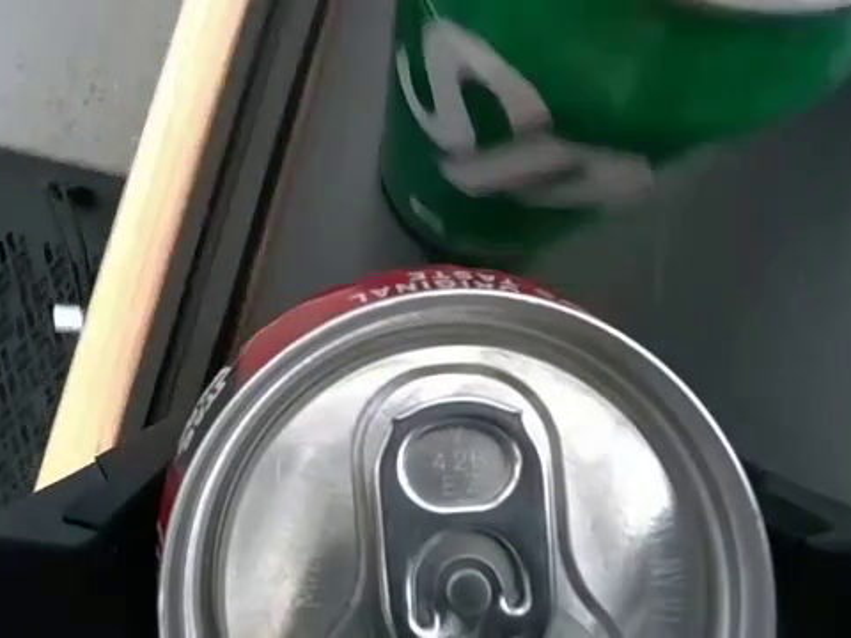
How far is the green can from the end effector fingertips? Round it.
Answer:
About 0.06 m.
